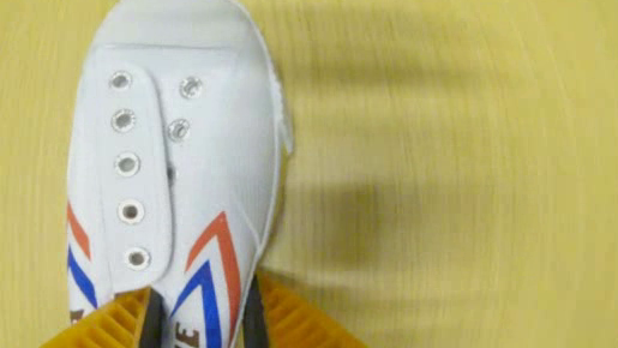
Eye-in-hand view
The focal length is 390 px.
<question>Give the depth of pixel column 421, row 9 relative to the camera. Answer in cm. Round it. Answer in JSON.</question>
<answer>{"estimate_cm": 21}</answer>
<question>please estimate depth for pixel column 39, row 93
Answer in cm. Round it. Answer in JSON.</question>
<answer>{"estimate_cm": 19}</answer>
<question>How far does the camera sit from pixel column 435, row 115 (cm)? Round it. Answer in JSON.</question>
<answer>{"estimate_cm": 20}</answer>
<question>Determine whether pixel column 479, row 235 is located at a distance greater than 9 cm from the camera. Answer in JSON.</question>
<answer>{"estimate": true}</answer>
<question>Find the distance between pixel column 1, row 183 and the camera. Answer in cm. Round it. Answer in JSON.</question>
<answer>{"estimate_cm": 18}</answer>
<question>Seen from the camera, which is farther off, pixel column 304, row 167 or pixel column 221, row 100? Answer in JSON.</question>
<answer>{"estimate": "pixel column 304, row 167"}</answer>
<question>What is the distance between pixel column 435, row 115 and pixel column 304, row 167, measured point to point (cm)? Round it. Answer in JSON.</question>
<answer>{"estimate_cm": 8}</answer>
